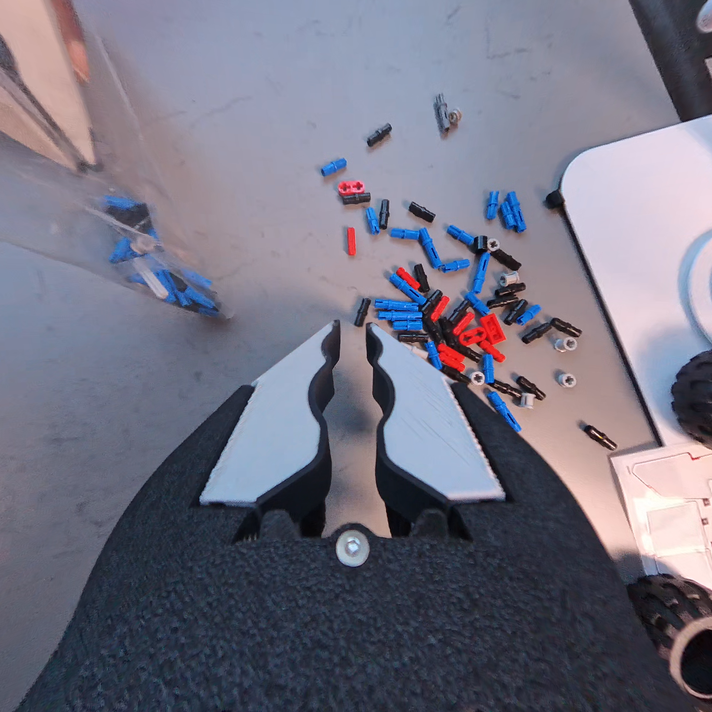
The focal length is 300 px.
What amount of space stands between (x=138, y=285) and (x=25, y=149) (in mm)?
109

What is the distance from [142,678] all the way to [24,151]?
24.8 centimetres

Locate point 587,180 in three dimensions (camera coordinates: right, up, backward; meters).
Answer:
(0.138, 0.104, -0.178)

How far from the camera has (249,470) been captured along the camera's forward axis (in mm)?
69

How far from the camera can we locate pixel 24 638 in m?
0.142

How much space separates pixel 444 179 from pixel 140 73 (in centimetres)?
19.5

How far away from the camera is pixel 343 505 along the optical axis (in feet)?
0.510

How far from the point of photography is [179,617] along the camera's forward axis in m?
0.044

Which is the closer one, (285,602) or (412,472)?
(285,602)

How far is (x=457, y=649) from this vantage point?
0.135 ft

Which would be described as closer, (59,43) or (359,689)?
(359,689)

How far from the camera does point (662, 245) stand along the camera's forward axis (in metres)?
0.174

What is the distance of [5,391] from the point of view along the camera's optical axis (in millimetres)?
156

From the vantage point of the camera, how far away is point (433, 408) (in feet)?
0.285

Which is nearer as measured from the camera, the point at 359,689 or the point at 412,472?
the point at 359,689

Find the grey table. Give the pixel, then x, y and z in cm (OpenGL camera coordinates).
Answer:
(231, 96), at (-7.5, 15.7, -18.1)

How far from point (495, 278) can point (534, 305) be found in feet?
0.085

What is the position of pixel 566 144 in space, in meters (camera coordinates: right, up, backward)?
(0.129, 0.130, -0.184)
